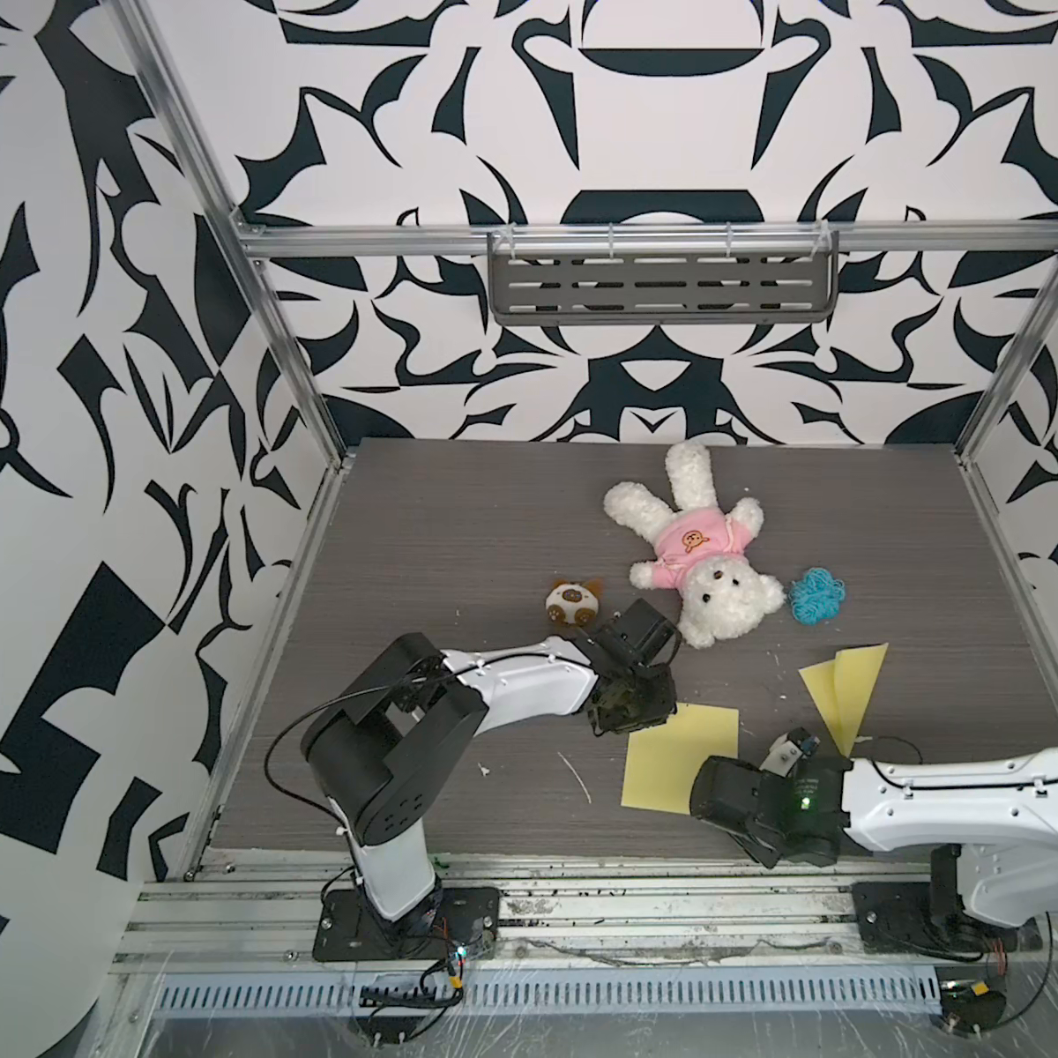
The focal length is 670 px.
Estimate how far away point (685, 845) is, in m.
0.81
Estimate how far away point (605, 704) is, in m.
0.70
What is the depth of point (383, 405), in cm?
119.2
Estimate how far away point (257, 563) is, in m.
1.03
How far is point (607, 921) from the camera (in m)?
0.77
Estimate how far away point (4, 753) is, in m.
0.60
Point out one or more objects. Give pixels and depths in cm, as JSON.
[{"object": "white slotted cable duct", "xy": [711, 988], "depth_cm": 71.7}, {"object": "grey perforated metal shelf", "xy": [608, 275], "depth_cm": 95.5}, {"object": "teal yarn bundle", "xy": [816, 599], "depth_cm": 100.0}]
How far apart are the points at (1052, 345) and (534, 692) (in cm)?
98.4
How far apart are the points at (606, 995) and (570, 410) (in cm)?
86.1
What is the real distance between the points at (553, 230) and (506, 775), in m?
0.75
